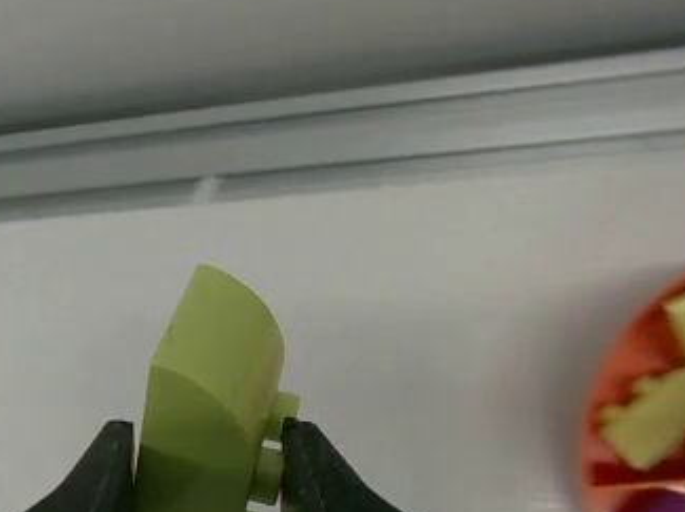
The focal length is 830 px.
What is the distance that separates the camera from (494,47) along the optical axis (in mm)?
438

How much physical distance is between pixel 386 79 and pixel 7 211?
0.226 m

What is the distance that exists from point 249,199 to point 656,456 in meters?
0.224

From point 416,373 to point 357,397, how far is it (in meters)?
0.030

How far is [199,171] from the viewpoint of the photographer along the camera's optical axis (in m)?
0.455

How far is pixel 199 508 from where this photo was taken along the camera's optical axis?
0.427ft

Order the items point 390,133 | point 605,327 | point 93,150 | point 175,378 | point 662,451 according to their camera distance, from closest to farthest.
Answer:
point 175,378 < point 662,451 < point 605,327 < point 390,133 < point 93,150

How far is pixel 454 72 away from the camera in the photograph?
18.13 inches

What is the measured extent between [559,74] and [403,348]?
0.510 feet

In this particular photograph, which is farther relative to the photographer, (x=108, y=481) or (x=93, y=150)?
(x=93, y=150)

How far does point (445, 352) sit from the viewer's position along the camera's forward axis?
15.36 inches

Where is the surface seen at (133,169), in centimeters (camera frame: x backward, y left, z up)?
(-46.2, 11.8, 4.9)

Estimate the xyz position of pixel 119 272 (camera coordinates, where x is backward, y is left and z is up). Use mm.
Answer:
(-431, 119, -9)

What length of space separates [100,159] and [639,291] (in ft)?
0.948

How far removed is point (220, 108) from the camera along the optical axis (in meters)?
0.460

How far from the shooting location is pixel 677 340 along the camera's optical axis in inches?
12.33

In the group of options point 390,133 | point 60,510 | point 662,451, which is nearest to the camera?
point 60,510

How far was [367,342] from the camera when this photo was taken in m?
0.398

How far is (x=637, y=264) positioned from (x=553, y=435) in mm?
84

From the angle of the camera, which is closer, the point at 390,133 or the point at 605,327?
the point at 605,327

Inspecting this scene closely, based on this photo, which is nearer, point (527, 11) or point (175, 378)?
point (175, 378)

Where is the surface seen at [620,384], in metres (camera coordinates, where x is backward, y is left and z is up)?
(-0.314, -0.100, -0.047)

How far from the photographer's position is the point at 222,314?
135mm
